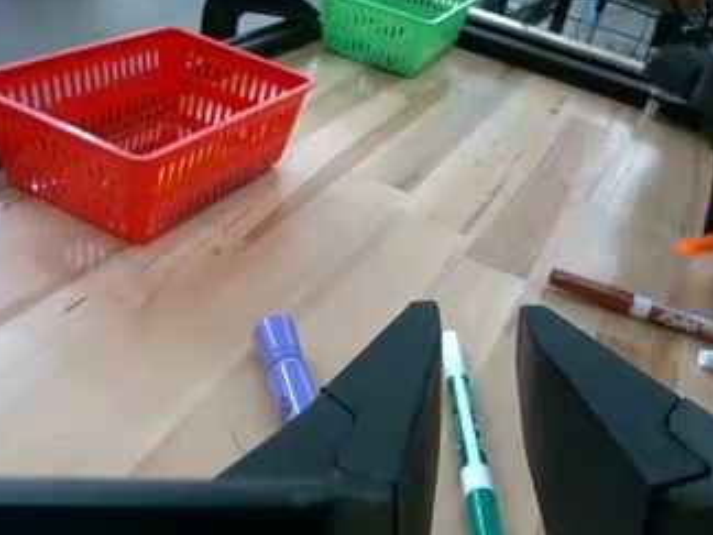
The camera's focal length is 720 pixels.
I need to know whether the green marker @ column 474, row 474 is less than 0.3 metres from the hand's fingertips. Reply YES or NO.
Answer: YES
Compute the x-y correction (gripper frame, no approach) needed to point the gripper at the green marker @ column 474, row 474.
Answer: 0.007 metres to the right; 0.123 metres down
